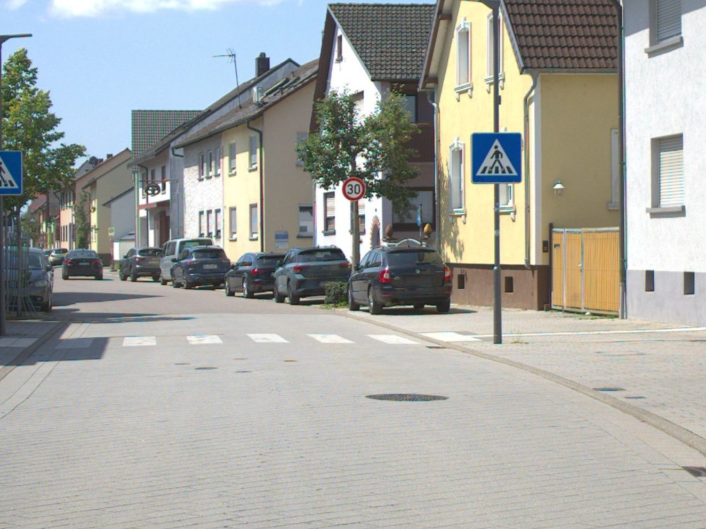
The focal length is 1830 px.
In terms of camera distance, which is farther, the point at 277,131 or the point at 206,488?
the point at 277,131

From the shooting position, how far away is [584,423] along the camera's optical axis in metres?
15.0

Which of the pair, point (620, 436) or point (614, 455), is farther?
point (620, 436)

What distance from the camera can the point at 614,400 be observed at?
17.3 metres

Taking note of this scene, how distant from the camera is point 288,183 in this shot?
70.7 m

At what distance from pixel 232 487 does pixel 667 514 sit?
264cm

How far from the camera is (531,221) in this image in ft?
132

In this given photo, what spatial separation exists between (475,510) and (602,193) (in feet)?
96.6

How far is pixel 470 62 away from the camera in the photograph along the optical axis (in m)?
44.9

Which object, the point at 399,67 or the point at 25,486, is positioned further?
the point at 399,67

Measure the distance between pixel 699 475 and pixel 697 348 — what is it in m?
12.4

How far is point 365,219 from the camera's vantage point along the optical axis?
187ft

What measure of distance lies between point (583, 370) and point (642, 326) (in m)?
9.73

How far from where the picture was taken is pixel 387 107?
53.8 meters

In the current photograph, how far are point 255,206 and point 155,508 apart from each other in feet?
217

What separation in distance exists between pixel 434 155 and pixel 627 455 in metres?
39.6

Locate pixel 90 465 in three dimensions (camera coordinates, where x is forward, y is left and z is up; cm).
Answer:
(1246, 178, -136)

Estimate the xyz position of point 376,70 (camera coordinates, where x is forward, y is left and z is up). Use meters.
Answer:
(55.29, -0.71, 5.84)

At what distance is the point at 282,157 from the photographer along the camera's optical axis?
70.6m

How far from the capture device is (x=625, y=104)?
39.2 m

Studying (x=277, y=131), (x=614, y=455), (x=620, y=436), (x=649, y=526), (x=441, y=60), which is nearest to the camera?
(x=649, y=526)

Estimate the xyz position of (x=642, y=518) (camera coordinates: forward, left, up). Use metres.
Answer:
(10.00, -1.59, -1.39)

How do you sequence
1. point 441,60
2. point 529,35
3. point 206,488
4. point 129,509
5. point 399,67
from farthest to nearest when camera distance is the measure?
point 399,67 → point 441,60 → point 529,35 → point 206,488 → point 129,509
